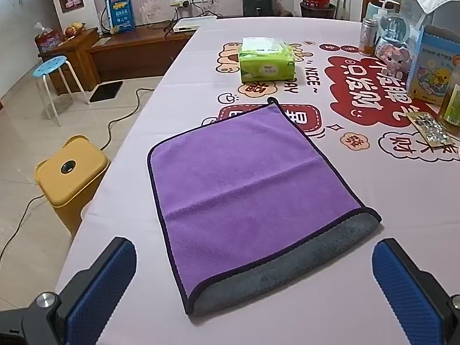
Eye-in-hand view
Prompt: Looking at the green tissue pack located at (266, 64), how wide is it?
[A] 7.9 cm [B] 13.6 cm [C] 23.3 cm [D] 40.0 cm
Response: B

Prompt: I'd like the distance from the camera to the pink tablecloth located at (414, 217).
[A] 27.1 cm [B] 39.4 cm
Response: B

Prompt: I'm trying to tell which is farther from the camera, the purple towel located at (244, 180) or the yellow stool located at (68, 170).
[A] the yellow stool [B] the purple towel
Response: A

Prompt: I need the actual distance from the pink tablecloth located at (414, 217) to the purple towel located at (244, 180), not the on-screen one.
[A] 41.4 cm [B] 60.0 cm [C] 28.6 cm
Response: C

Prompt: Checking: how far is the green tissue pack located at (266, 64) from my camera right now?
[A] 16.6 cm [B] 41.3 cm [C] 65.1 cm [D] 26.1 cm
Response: C

